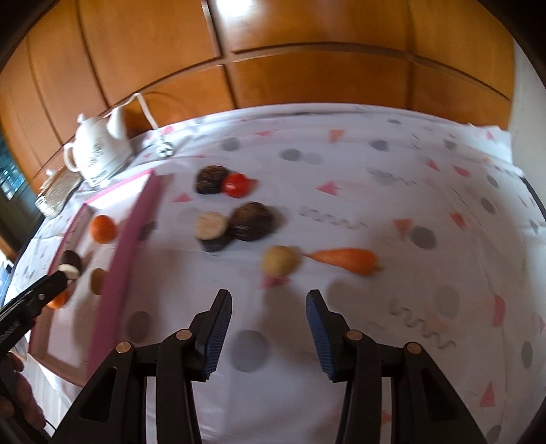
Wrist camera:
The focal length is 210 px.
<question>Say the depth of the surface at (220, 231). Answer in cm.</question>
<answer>Approx. 17.8 centimetres</answer>
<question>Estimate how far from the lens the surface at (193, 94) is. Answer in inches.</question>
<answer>Approx. 14.6 inches</answer>
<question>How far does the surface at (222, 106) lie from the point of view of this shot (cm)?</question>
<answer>Approx. 39.5 centimetres</answer>
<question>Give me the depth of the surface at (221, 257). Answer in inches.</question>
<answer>Approx. 7.3 inches</answer>
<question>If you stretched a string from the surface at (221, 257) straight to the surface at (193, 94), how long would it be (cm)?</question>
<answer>Approx. 41.0 centimetres</answer>
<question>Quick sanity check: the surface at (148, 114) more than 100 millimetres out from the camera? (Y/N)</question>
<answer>Y</answer>
